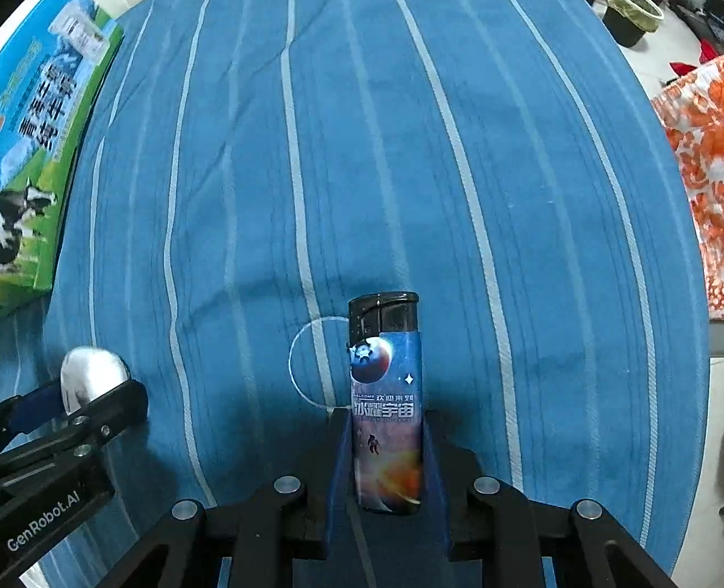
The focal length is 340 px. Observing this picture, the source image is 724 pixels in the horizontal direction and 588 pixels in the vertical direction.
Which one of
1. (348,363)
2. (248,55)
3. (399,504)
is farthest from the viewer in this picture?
(248,55)

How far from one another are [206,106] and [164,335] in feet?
0.394

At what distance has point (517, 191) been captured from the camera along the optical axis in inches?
4.77

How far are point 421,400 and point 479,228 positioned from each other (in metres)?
0.067

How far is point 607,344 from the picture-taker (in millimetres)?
109

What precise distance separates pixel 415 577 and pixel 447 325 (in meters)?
0.111

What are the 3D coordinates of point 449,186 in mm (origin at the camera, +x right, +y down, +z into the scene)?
(33, -43, 125)

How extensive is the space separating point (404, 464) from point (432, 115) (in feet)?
0.448

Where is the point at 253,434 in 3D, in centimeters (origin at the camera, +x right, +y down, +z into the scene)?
(-4.5, 5.6, 12.5)

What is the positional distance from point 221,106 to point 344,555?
221 mm

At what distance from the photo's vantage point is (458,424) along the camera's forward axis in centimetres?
11.5

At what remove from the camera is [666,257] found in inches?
4.25

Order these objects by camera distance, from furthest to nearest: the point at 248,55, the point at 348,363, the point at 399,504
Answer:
the point at 248,55, the point at 348,363, the point at 399,504

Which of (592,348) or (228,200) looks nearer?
(592,348)

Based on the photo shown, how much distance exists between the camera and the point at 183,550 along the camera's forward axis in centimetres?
4.8

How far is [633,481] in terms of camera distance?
0.098 meters

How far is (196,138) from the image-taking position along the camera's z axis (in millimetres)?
147

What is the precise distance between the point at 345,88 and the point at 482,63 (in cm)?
6.7

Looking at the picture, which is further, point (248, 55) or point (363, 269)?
point (248, 55)

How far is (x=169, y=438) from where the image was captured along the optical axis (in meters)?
0.130

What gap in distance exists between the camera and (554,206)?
118 mm

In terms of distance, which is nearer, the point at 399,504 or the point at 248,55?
the point at 399,504

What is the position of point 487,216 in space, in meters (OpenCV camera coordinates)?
(0.047, -0.031, 0.122)
